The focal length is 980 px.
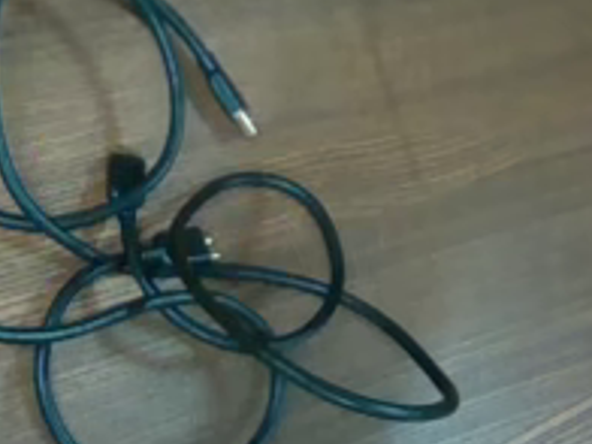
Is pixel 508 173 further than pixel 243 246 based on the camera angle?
Yes

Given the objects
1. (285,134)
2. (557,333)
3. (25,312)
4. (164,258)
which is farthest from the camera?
(557,333)

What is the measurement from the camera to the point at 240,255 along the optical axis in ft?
1.341

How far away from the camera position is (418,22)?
0.505 meters

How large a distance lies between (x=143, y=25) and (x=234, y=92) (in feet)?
0.155

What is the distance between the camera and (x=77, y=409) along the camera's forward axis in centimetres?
35.0

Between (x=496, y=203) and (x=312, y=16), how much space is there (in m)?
0.129

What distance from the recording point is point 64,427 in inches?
13.45

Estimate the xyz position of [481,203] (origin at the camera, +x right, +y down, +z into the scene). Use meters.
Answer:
(0.087, -0.008, 0.494)

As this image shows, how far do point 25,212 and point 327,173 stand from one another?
0.482 ft

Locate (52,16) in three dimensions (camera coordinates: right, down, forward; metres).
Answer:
(-0.098, -0.083, 0.390)

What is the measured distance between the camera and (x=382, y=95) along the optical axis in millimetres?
478

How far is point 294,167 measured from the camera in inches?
17.19

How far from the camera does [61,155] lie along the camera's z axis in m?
0.376

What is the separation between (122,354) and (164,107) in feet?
0.350

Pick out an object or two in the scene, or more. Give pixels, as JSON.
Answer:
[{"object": "cables", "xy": [116, 243]}]

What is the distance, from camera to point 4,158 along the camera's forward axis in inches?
13.87

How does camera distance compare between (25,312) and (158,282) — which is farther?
(158,282)
